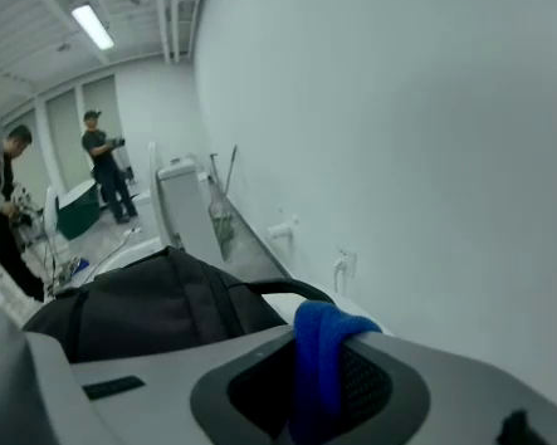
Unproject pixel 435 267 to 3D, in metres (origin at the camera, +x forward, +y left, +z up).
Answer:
(0.254, -0.268, -0.077)

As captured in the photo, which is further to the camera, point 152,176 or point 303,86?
point 152,176

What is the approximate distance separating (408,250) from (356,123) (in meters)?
0.27

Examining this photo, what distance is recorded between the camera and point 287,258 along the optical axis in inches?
39.04

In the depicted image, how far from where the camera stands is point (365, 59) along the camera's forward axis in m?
0.26

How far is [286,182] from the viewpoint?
2.340 ft

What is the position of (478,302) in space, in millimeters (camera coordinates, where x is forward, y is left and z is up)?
(184, -309, -127)

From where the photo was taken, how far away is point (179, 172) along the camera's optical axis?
610 mm

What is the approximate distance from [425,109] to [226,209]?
210.0cm

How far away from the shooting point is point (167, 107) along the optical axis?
296.4 cm

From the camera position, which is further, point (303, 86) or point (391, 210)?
point (303, 86)

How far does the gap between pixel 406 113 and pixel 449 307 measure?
0.34 m

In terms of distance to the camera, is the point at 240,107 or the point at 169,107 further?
the point at 169,107

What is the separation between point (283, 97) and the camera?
1.815 ft

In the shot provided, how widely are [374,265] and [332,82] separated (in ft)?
1.42

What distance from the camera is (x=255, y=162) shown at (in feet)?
3.18

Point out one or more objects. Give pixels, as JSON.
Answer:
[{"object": "backpack", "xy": [160, 299]}, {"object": "blue cloth", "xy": [317, 351]}]

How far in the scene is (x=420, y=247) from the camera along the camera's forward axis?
0.28 metres
